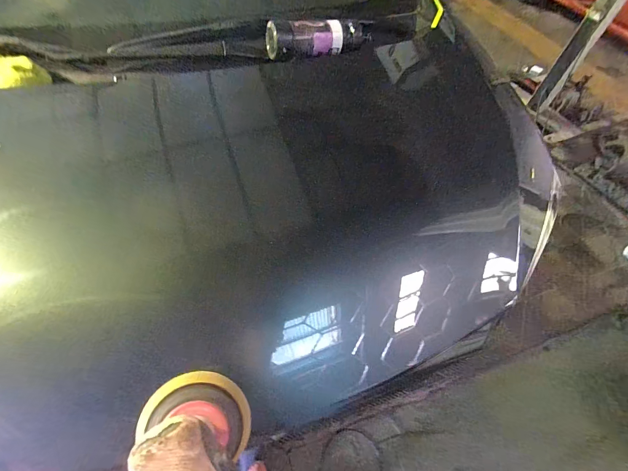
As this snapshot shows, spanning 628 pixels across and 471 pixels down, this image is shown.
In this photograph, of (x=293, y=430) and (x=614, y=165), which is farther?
(x=614, y=165)

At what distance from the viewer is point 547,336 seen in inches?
58.94

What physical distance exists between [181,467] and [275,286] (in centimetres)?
94.1

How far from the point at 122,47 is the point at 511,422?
181.6cm

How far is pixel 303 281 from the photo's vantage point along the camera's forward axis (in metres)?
1.317

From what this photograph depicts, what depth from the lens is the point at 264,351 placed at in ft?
3.907

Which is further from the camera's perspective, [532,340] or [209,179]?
[532,340]

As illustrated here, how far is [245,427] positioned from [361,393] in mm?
948

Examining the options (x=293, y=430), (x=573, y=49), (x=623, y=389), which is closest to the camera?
(x=293, y=430)

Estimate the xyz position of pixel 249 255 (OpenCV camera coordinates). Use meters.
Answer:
(-0.247, 0.078, 1.150)

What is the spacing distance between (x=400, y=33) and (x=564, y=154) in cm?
202.5

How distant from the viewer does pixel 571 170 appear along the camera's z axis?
2091 mm

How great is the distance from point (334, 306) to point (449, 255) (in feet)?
1.890

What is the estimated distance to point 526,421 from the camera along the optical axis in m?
1.249

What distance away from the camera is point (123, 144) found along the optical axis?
2.511 feet

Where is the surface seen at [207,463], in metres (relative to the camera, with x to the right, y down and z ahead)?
(-0.113, 0.241, 0.319)

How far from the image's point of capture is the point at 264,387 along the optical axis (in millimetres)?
1142

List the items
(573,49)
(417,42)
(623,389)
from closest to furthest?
(417,42) < (623,389) < (573,49)

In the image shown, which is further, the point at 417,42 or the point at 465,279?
the point at 465,279

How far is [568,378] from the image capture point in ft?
4.448

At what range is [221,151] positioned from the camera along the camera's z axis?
0.944 m

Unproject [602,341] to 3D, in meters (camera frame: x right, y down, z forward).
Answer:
(1.383, 0.507, 1.442)

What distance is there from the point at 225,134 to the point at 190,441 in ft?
2.649
